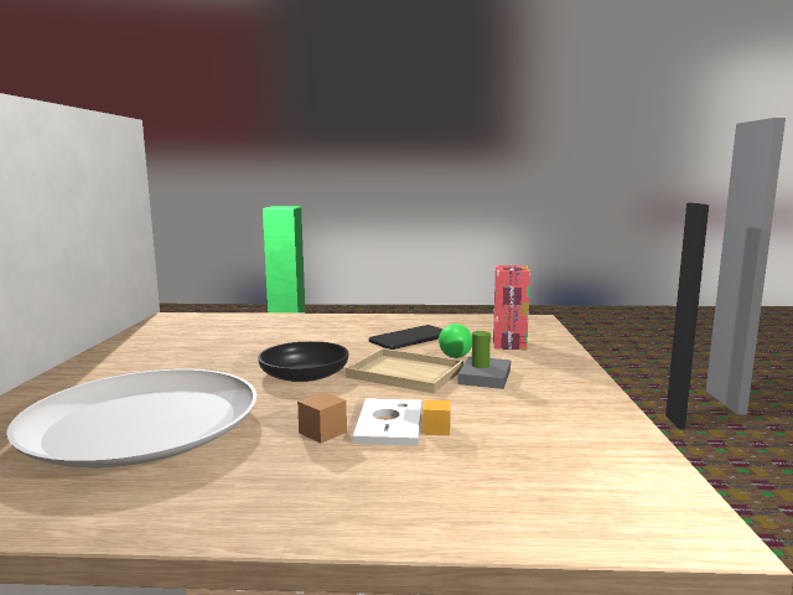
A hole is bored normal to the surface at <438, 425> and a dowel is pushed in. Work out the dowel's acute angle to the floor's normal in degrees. 90 deg
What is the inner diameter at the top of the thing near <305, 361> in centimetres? 13.2 centimeters
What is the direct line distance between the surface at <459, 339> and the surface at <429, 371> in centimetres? 8.2 centimeters
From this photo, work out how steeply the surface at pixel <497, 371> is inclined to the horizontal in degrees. 1 deg
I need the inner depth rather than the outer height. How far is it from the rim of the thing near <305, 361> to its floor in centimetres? 2.7 centimeters
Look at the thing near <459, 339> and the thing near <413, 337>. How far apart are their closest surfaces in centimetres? 7.2 centimeters
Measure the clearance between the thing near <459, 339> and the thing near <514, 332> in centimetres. 5.7 centimeters
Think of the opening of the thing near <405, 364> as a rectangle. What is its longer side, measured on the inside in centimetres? 14.0 centimeters
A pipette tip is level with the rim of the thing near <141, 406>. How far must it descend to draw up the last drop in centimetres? 2.1 centimeters
